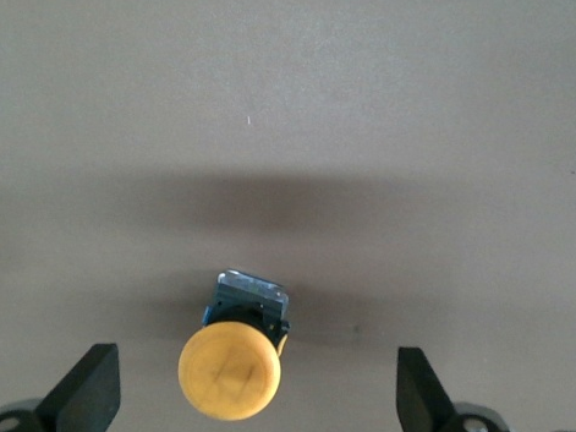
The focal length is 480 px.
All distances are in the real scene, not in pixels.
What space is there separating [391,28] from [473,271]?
0.135m

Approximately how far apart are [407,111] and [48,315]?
0.725 feet

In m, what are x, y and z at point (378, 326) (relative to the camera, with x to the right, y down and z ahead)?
(0.049, 0.060, 0.261)

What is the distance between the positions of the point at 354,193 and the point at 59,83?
0.532 feet

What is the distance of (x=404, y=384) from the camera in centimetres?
14.4

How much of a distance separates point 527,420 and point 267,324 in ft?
0.549

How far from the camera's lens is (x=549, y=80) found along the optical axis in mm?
236

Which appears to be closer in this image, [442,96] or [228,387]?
[228,387]

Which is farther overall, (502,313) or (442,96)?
(502,313)

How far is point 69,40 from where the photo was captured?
23.5 centimetres

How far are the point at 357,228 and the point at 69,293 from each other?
159 millimetres

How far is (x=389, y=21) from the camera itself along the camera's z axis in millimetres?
232

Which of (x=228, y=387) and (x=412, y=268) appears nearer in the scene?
(x=228, y=387)

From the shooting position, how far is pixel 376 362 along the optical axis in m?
0.264

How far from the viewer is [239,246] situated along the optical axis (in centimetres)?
25.3

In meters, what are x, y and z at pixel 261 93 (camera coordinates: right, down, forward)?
(-0.014, -0.063, 0.239)

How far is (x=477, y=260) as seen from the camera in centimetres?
25.4

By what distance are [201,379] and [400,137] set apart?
14.9 cm

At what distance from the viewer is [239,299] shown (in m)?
0.223

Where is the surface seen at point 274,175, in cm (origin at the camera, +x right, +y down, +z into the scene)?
(-0.7, -2.1, 24.6)

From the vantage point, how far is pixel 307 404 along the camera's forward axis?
26.9 cm

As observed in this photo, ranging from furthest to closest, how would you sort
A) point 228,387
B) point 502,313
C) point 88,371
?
point 502,313 > point 228,387 > point 88,371

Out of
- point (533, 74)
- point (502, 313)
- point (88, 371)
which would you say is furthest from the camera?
point (502, 313)
